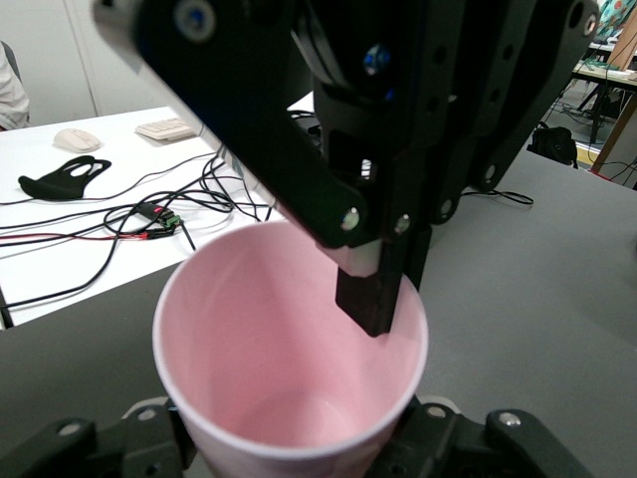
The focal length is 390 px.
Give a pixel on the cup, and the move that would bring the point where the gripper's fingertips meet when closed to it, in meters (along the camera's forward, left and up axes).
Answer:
(289, 349), offset (-0.006, 0.003, 0.019)

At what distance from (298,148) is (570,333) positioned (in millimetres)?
568

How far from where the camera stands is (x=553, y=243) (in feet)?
2.267

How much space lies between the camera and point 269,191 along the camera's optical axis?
0.086 meters

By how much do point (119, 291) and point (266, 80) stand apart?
1.732 ft

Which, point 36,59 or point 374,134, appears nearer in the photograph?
point 374,134

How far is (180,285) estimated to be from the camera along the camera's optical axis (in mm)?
105

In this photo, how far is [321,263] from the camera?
0.128m

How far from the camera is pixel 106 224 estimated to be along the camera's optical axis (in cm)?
64.7

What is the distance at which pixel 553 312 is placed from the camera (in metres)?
0.546

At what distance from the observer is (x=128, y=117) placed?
41.78 inches

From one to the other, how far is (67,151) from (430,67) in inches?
38.83

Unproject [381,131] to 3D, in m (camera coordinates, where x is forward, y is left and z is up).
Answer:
(0.095, -0.015, 0.027)

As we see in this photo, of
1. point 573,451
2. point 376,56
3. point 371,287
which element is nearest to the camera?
point 376,56

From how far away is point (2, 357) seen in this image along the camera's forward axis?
16.82 inches

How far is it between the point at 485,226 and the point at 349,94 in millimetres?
694

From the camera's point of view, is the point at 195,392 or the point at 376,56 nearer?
the point at 376,56

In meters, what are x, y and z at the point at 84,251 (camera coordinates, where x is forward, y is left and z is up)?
(0.590, 0.366, -0.013)
